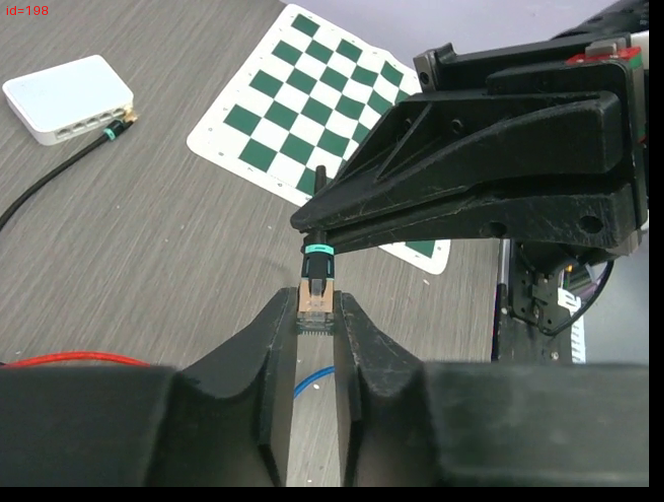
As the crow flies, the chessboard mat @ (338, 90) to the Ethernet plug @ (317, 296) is 522 mm.
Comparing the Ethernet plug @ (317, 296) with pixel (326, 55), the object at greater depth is pixel (326, 55).
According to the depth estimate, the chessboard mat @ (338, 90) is 614 mm from the camera.
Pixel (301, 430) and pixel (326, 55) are 507 mm apart.
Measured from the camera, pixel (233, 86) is 550 mm away.
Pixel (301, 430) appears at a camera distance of 396 mm.
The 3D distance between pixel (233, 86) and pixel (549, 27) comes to 467 mm.
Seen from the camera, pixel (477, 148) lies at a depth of 153 mm.
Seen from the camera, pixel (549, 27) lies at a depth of 639 mm.
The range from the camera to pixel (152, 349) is 383 mm.
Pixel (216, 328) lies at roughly 410 mm from the camera.
